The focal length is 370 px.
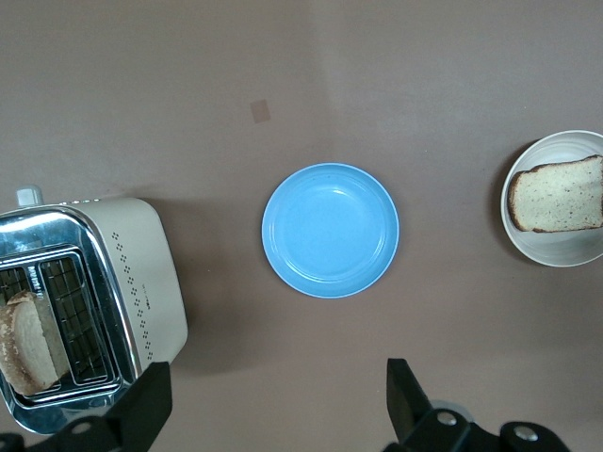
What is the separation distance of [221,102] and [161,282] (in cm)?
26.9

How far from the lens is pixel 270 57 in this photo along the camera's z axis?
51.9cm

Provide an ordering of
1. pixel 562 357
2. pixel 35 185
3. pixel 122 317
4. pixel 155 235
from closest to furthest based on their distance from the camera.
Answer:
1. pixel 122 317
2. pixel 155 235
3. pixel 35 185
4. pixel 562 357

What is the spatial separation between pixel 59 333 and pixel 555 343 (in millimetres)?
693

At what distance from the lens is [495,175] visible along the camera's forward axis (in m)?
0.543

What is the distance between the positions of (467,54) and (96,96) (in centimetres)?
53.9

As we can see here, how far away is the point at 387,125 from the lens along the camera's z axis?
1.747 feet

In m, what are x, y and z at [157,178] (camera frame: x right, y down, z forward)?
(-0.218, -0.076, 0.541)

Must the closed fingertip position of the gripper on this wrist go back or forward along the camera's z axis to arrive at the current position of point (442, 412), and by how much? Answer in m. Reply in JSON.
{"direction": "back", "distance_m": 0.057}

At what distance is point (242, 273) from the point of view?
0.561 metres

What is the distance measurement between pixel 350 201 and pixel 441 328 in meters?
0.250

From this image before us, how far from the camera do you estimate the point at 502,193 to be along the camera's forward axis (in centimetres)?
53.4

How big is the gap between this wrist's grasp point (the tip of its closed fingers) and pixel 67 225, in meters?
0.312

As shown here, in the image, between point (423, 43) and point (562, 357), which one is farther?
point (562, 357)

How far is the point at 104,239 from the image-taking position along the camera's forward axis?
0.381m

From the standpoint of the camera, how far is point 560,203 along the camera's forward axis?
531mm

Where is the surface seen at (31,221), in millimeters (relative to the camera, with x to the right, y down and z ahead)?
(-276, -8, 365)

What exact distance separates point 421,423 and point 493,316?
54.5 cm

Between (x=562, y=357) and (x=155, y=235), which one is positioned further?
(x=562, y=357)

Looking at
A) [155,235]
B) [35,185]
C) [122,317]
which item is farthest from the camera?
[35,185]

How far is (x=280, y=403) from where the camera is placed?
59.2 cm

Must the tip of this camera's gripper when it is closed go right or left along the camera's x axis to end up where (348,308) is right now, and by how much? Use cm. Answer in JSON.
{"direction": "right", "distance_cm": 7.8}

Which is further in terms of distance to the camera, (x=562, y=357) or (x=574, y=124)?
(x=562, y=357)

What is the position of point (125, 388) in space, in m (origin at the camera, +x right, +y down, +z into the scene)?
(-0.193, 0.172, 0.391)

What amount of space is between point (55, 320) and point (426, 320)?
0.496m

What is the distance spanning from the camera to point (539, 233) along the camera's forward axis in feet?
1.775

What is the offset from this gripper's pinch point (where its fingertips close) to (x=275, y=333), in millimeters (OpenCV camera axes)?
(-35, 102, 411)
